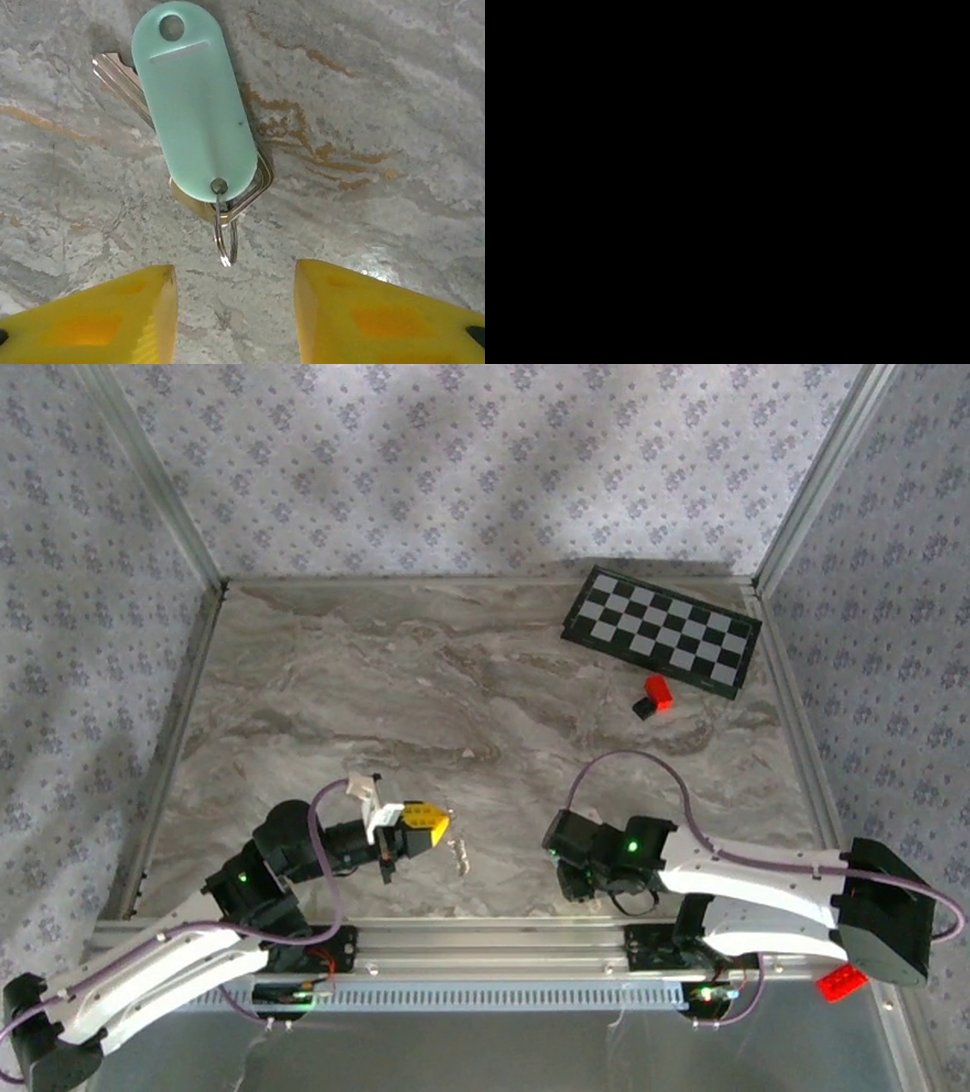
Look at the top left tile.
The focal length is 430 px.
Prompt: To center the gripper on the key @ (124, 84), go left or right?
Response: Left

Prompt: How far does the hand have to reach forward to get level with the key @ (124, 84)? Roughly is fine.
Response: 3 cm

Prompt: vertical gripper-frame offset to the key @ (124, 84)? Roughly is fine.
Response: Up by 3 cm

